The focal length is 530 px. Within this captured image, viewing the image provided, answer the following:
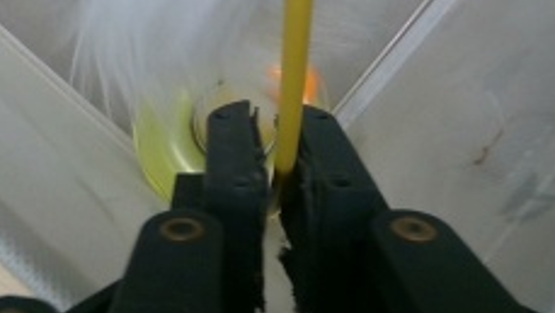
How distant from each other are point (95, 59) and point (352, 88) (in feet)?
0.445

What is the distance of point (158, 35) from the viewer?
262 mm

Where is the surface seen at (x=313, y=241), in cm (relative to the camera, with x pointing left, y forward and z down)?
(-0.5, 8.2, 1.3)

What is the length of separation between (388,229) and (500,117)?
0.313 ft

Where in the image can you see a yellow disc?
(163,149)

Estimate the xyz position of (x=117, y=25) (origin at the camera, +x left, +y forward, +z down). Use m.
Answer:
(0.083, 0.263, -0.068)

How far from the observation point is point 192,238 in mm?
72

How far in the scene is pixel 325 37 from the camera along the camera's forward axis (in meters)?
0.278

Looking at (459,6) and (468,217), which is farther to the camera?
(459,6)

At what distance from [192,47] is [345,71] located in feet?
0.268

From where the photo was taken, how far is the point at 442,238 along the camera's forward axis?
0.241 feet

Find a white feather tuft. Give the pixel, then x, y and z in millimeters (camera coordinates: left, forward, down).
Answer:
(175, 6), at (52, 262, -77)

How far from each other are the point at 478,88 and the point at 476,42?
0.132ft

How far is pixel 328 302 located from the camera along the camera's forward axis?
8.3cm

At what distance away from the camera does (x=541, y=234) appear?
0.362ft

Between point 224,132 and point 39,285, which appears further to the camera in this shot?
point 224,132

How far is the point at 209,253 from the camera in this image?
6.9cm

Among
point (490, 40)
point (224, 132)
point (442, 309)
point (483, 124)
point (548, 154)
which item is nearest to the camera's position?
point (442, 309)

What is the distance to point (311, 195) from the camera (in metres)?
0.085
